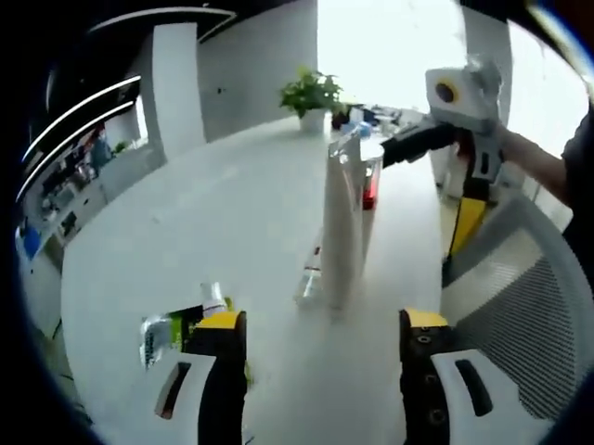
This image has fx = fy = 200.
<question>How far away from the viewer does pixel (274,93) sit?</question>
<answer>About 2.084 m from the camera.</answer>
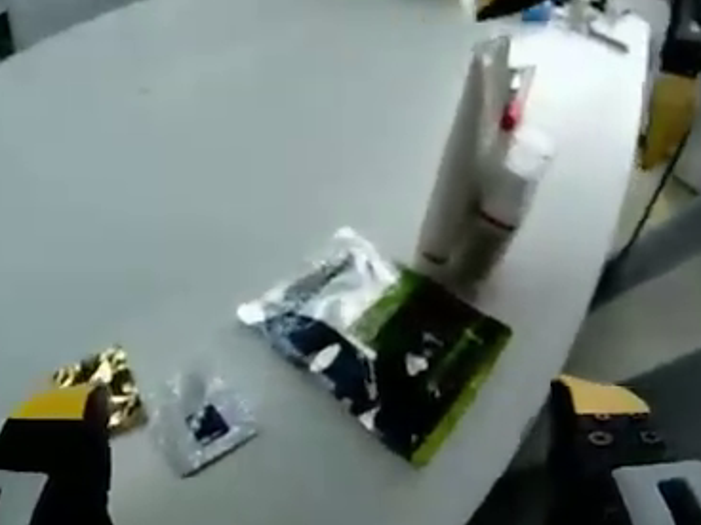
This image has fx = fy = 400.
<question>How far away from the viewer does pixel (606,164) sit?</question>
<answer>About 0.423 m from the camera.</answer>
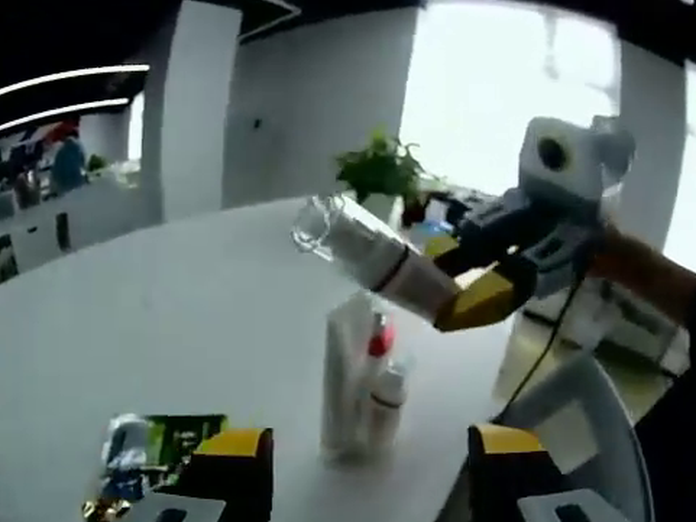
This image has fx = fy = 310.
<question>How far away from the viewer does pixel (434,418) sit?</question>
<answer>About 0.331 m from the camera.</answer>
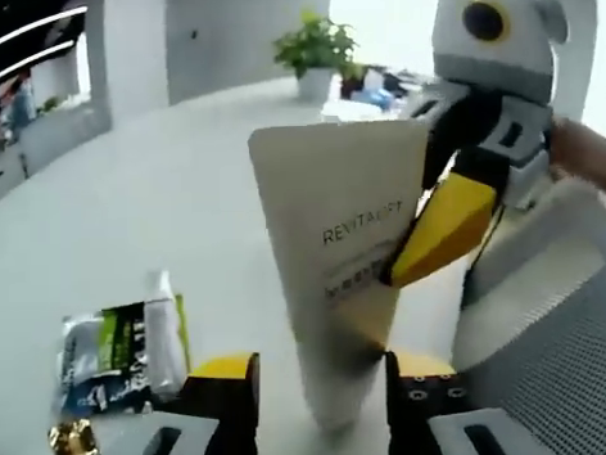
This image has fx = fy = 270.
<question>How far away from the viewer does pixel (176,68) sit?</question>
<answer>About 2.515 m from the camera.</answer>
